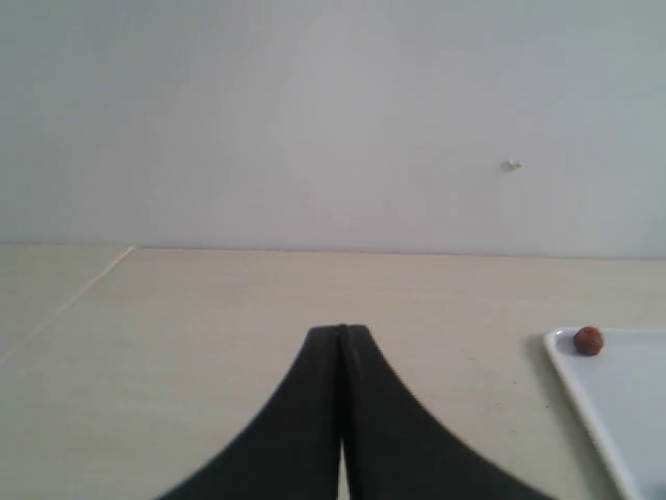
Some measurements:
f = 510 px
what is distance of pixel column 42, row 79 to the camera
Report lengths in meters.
0.636 m

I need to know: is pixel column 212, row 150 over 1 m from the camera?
No

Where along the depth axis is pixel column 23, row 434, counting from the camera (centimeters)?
39.6 cm

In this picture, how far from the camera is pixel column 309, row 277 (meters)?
0.641 m

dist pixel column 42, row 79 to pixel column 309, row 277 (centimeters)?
40.9 cm

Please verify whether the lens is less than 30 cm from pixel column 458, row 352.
No

